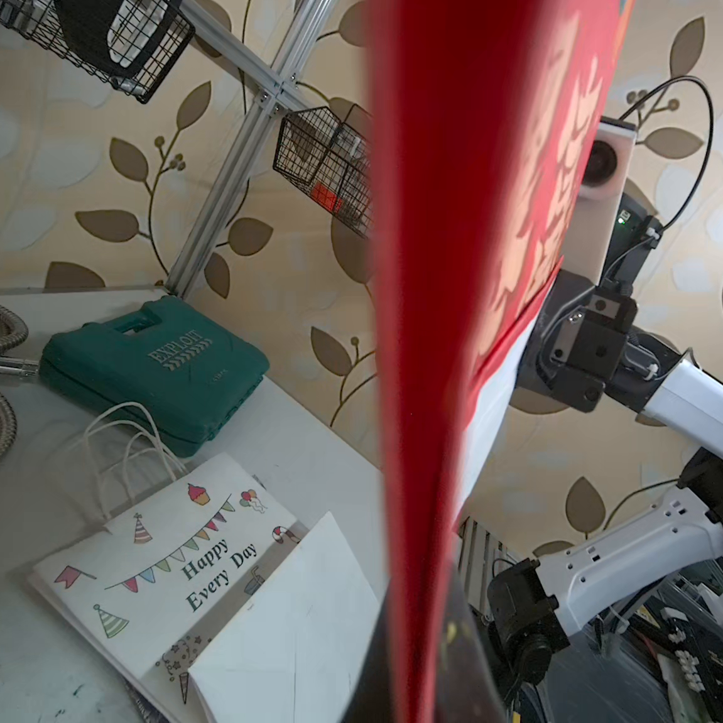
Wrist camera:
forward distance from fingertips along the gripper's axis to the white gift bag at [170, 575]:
7.1 inches
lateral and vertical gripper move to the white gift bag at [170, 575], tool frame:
left: 8.8 inches; down: 9.7 inches
